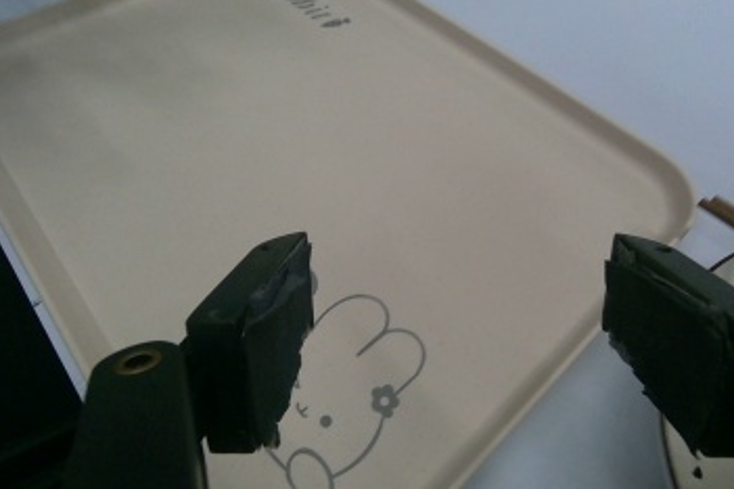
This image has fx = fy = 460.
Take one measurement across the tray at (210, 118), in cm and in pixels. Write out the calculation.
Actual size ≈ 31.9 cm
Edges: (9, 237), (678, 237)
Size in pixels = 678 − 9 = 669 px
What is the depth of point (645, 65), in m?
0.30
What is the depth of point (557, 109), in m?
0.27
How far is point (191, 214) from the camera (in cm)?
23.0
